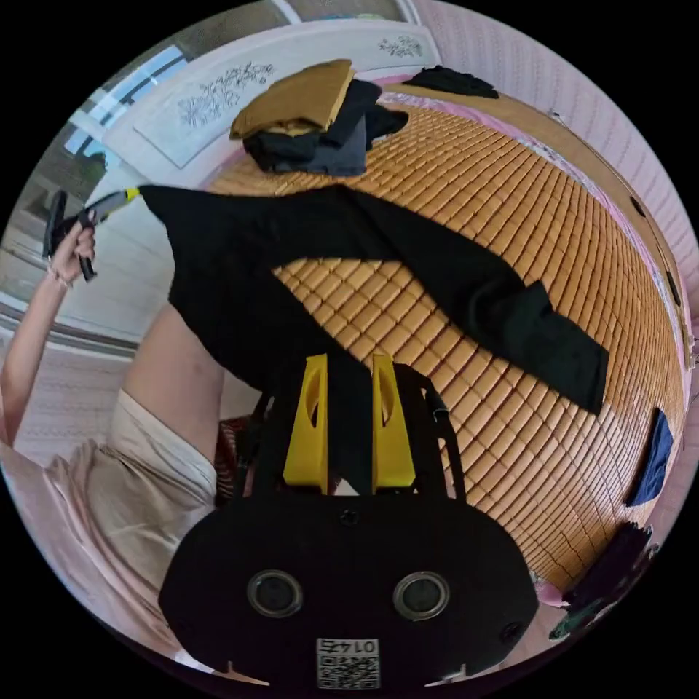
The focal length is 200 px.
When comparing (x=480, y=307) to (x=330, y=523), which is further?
(x=480, y=307)

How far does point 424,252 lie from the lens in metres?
0.269

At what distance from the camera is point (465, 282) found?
249 millimetres

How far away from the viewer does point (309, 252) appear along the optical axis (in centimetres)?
31.2

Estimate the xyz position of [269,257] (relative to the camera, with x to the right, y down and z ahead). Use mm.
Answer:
(-144, -175, 319)

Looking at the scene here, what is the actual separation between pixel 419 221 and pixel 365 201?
10.4cm

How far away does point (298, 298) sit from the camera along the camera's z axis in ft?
1.015

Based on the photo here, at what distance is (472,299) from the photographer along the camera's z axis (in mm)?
240

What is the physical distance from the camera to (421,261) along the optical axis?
268mm

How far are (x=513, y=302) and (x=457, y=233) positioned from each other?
14.2cm

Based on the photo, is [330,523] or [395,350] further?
[395,350]

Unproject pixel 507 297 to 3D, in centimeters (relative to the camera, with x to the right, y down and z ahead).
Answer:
(21.9, -8.3, 23.0)

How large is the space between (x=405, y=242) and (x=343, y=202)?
150 mm

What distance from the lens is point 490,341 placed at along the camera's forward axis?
23.0 cm

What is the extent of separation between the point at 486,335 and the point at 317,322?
239mm

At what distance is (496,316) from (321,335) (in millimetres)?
245

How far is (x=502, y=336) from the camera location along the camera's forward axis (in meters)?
0.222

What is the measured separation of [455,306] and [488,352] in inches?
2.98

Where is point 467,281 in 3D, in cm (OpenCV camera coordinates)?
(16.3, -10.6, 24.8)

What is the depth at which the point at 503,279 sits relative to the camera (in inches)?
9.31
